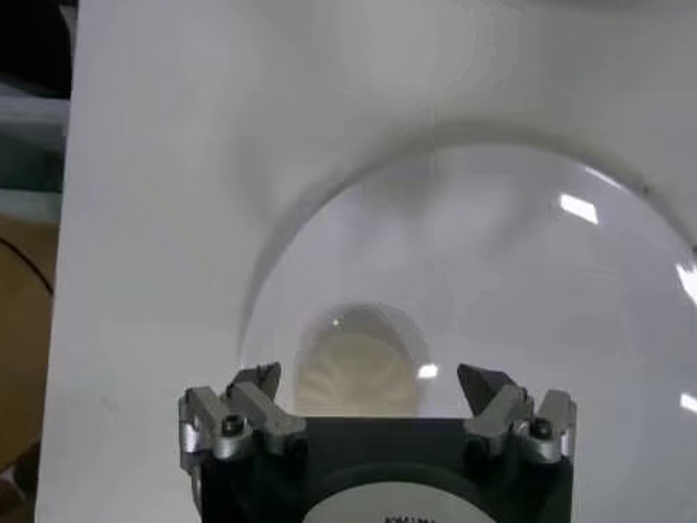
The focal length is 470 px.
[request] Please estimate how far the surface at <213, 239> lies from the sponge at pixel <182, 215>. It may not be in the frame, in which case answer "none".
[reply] none
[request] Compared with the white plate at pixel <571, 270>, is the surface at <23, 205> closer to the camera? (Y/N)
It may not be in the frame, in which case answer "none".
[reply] N
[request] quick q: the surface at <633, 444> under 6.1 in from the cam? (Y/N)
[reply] N
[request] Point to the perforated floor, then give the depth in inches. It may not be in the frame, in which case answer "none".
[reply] none
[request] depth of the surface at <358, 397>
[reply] 12.1 in
